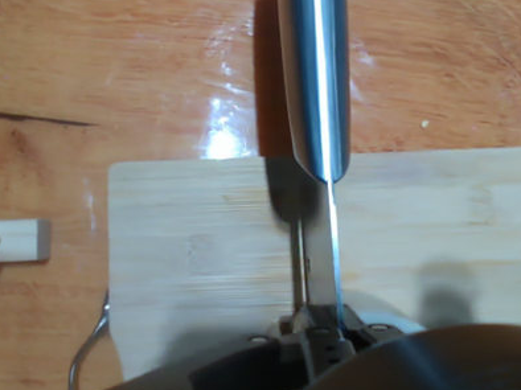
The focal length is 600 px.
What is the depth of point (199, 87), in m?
0.305
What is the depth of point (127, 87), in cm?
30.4
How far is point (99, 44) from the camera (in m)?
0.306
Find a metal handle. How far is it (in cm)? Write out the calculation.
Position in the image: (316, 131)
Opposite edges: (285, 63), (347, 59)
Size in the image = sqrt((347 - 285)^2 + (63 - 59)^2) = 62 px
True size ≈ 1.9 cm
Distance from the camera = focal length * true size / size in the image = 600 * 1.9 / 62 = 18.4 cm
